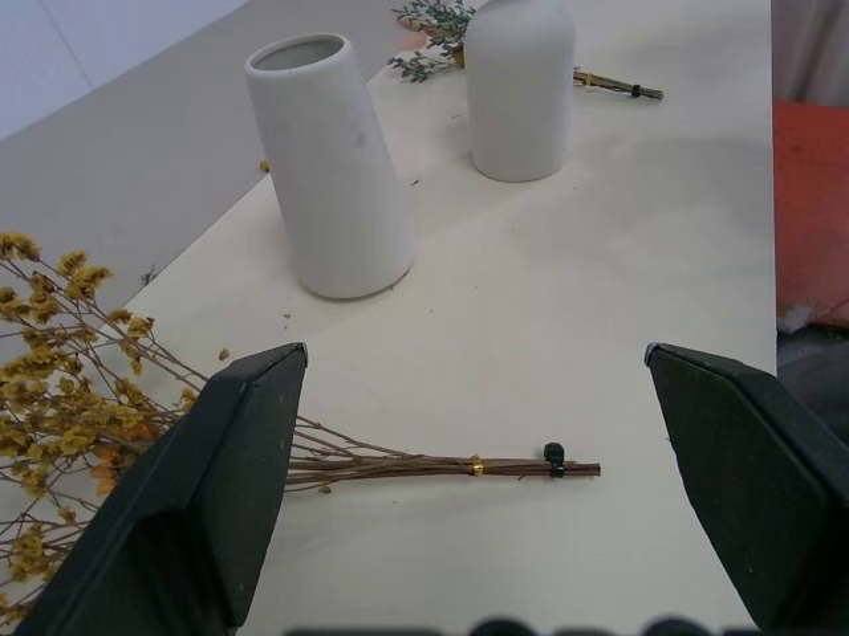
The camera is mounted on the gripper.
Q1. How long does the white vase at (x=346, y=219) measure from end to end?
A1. Physically, the white vase at (x=346, y=219) is about 145 millimeters in length.

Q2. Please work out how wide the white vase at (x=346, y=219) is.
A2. A gripper closing on the white vase at (x=346, y=219) needs an opening of about 65 millimeters.

